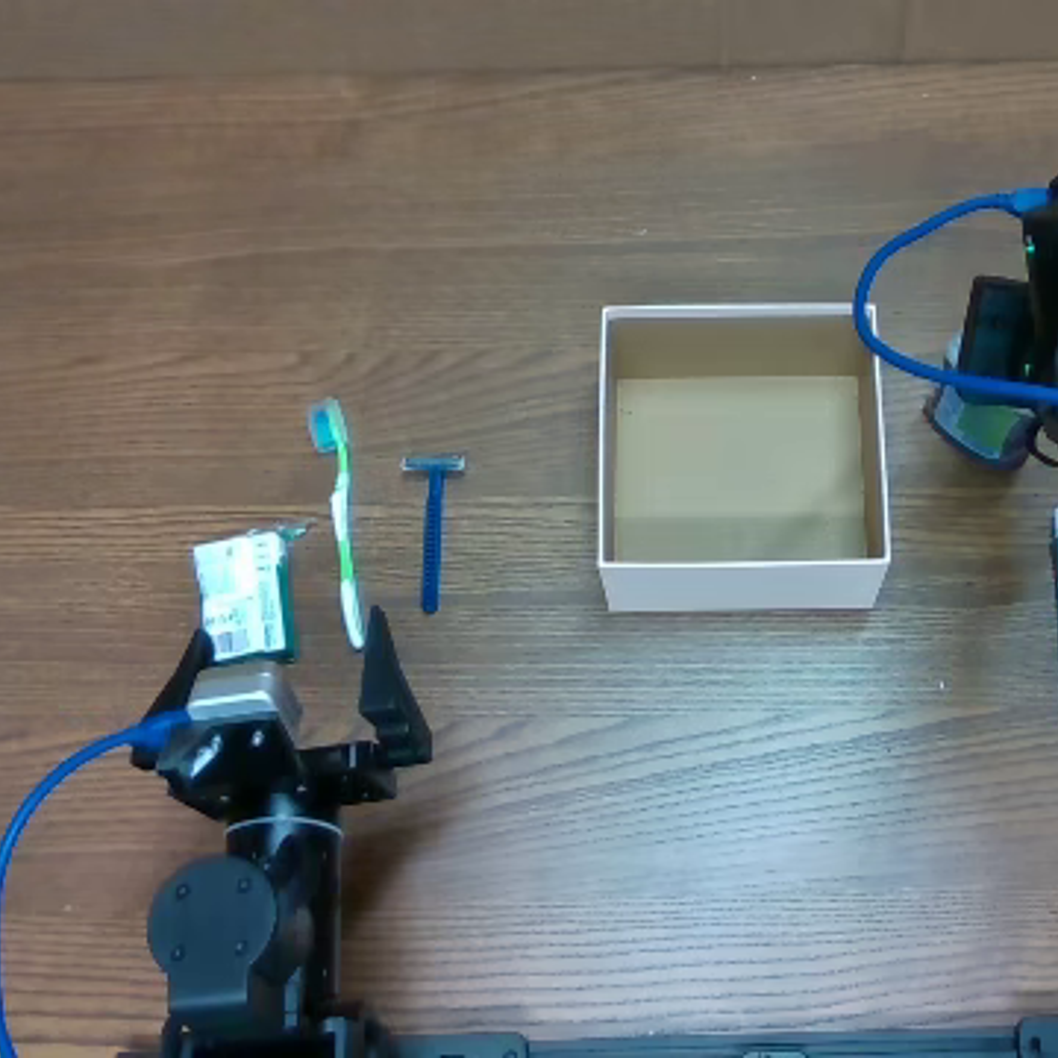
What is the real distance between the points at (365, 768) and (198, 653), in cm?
12.8
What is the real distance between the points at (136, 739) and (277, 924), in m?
0.16
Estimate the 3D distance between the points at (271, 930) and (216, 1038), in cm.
9.1
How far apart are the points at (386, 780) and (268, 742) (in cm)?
6.5
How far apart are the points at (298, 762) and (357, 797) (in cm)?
5.8
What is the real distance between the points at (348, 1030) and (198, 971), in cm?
10.0
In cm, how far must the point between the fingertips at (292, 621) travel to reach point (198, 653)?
5.2
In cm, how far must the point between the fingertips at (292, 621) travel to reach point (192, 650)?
5.4
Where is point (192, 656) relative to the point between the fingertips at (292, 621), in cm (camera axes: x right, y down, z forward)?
-4.8, 1.8, -2.1
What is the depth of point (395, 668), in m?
0.75
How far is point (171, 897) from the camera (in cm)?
58.8
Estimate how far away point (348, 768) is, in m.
0.69
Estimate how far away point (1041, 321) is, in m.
0.66
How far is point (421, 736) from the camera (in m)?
0.73
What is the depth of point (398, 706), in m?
0.69
